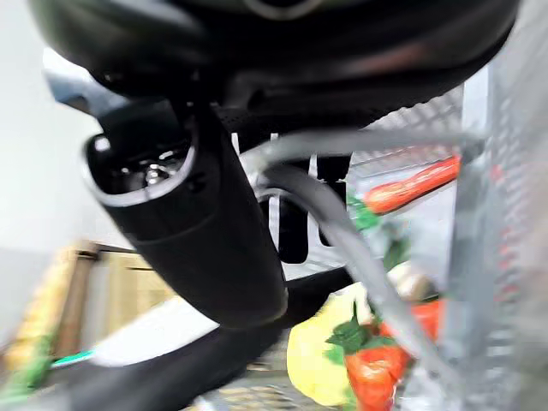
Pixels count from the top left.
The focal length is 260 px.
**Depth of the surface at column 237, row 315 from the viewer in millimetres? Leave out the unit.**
88

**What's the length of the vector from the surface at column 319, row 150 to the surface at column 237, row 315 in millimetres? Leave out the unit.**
62

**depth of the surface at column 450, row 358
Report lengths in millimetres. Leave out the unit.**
161

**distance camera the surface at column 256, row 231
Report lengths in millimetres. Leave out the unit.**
71

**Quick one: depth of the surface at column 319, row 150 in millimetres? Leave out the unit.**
83

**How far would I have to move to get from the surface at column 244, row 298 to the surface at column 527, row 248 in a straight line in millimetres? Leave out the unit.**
252

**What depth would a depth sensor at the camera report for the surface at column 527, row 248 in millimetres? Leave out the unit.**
210

